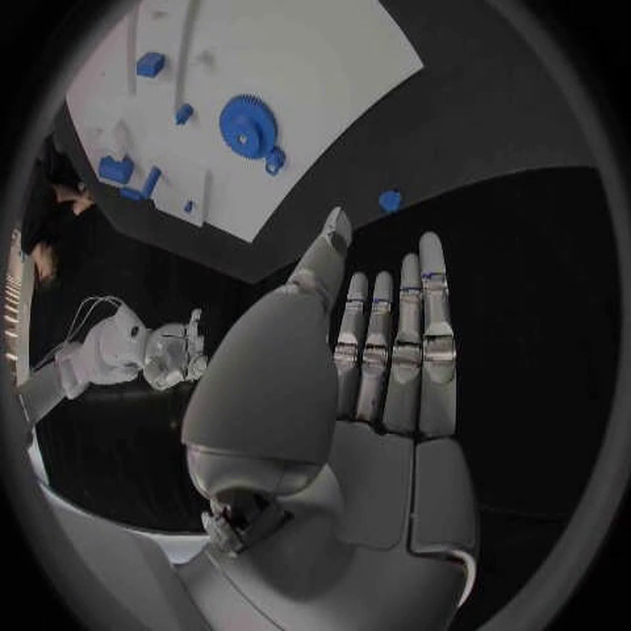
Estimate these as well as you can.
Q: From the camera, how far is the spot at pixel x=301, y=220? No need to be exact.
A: 30 centimeters
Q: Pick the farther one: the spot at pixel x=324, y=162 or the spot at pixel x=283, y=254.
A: The spot at pixel x=283, y=254
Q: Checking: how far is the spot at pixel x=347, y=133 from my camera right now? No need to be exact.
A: 15 centimeters
